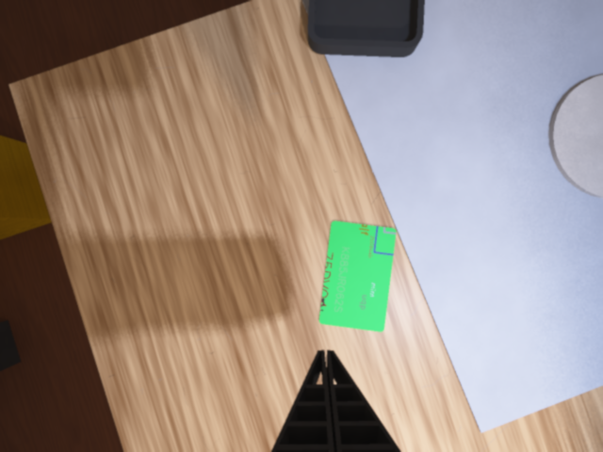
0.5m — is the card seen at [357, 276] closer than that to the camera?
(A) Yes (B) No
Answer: A
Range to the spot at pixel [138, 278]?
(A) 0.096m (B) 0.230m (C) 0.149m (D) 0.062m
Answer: B
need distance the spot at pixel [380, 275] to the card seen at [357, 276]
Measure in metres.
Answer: 0.019m
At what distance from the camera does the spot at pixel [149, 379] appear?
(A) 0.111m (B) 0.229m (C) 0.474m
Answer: B
